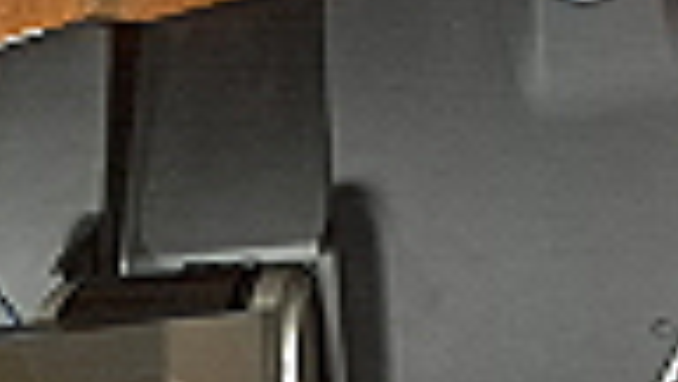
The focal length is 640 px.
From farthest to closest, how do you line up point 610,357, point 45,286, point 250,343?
1. point 45,286
2. point 610,357
3. point 250,343

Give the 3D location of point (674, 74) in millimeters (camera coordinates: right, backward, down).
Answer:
(194, -402, -67)

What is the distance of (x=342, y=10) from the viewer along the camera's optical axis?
18.23 inches

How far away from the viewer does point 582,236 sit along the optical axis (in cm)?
39.2

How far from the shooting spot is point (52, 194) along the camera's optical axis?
1.661 feet

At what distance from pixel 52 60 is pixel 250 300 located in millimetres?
342

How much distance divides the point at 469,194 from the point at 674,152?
0.375 feet

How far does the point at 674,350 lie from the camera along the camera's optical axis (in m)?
0.367

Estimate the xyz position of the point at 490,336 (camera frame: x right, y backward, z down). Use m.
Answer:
(0.089, -0.388, 0.087)

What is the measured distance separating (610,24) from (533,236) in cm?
13.9

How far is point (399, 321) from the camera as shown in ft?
1.301

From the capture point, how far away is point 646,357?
37.0 cm

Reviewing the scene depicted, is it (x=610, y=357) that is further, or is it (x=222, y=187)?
(x=222, y=187)

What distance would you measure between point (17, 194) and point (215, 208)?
178mm

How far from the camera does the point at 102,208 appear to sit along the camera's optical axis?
0.491 meters

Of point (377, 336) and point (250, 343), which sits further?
point (377, 336)

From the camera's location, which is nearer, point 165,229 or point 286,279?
point 286,279

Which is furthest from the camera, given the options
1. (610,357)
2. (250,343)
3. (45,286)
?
(45,286)

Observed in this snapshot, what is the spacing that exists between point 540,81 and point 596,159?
6.0 centimetres

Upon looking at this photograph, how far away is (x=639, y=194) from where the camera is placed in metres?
0.391

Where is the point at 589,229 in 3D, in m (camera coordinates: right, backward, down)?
(0.145, -0.393, 0.023)

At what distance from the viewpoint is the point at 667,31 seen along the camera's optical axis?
0.408m

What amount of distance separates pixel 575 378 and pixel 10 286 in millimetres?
422
